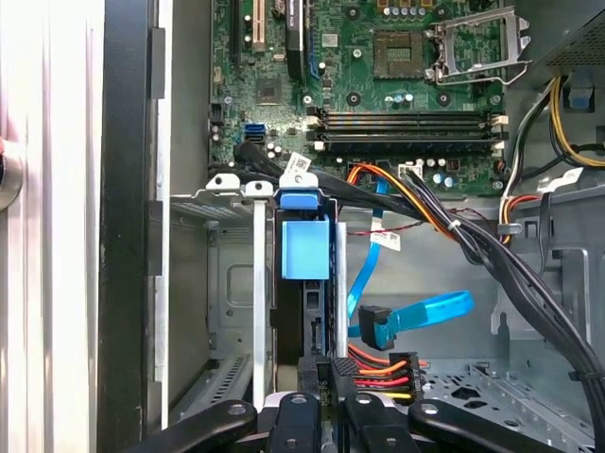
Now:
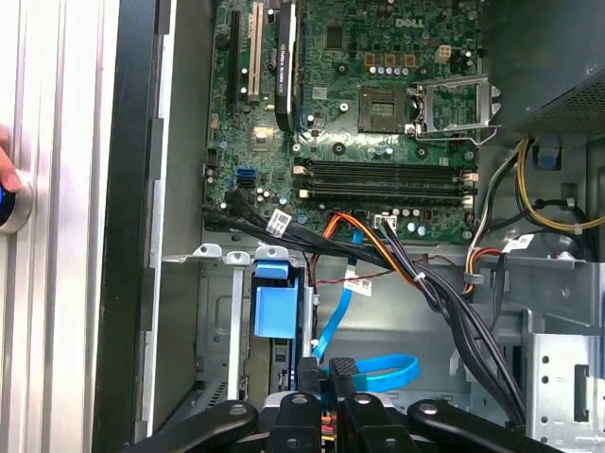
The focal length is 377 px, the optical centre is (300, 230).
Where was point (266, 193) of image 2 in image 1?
[277, 149]
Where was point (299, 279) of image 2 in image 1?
[329, 216]
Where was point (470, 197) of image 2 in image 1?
[500, 142]
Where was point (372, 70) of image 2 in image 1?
[386, 11]
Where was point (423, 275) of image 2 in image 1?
[458, 222]
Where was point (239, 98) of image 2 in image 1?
[243, 49]
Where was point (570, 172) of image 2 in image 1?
[603, 114]
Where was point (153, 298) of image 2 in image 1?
[162, 237]
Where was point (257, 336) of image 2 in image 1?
[285, 279]
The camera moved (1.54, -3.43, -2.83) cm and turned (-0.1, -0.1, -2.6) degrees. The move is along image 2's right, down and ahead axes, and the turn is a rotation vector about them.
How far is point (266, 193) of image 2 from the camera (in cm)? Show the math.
Same point in image 1: (277, 149)
Lens distortion: small
Without the rotation = (277, 149) rotated by (0.1, 0.1, 2.6) degrees = (281, 147)
Parallax in y = 147 - 193 = -46 px
Pixels from centre = 147 - 230 = -83 px
Depth = (focal length * move down - pixels from centre * move ahead) / parallax = (377 * (-3.43) - (-83) * (-2.83)) / (-46) = (-1293.11 - 234.89) / (-46) = -1528 / (-46) = 33.2 cm
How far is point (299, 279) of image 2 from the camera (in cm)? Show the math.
Same point in image 1: (329, 216)
Lens distortion: small
Without the rotation = (329, 216) rotated by (0.1, 0.1, 2.6) degrees = (330, 217)
Parallax in y = 217 - 279 = -62 px
Pixels from centre = 217 - 230 = -13 px
Depth = (focal length * move down - pixels from centre * move ahead) / parallax = (377 * (-3.43) - (-13) * (-2.83)) / (-62) = (-1293.11 - 36.79) / (-62) = -1329.9 / (-62) = 21.5 cm
